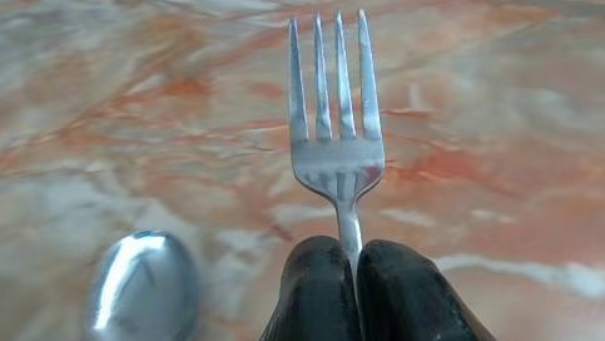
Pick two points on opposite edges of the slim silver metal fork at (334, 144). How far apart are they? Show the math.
Actual size ≈ 2.3 cm
Opposite edges: (291, 148), (381, 140)
Apparent size = sqrt((381 - 291)^2 + (148 - 140)^2) = 90 px
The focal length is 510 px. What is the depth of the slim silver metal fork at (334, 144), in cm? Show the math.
Distance from the camera = focal length * actual size / apparent size = 510 * 2.3 / 90 = 13.0 cm
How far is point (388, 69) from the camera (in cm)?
30.3
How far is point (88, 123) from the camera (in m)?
0.28
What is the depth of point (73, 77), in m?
0.33
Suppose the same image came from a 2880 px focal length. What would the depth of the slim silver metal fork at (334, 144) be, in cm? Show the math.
Distance from the camera = focal length * actual size / apparent size = 2880 * 2.3 / 90 = 73.6 cm
